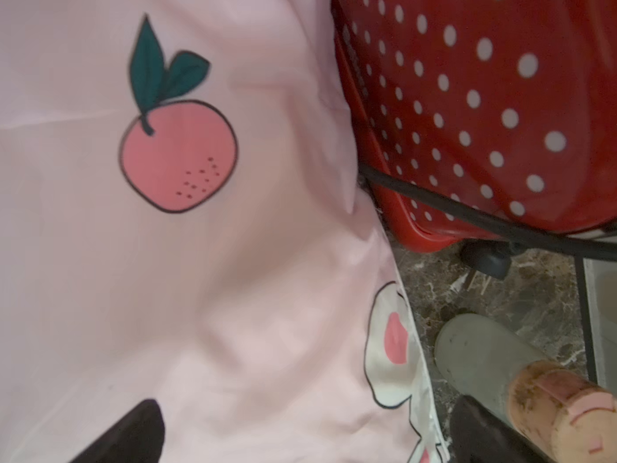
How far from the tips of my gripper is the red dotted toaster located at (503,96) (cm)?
12.2 centimetres
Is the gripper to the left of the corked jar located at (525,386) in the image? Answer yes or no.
yes
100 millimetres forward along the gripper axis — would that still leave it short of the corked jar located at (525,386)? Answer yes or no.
no
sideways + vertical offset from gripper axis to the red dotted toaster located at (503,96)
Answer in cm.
right: 6.9 centimetres, up: 8.5 centimetres
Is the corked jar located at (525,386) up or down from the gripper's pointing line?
down
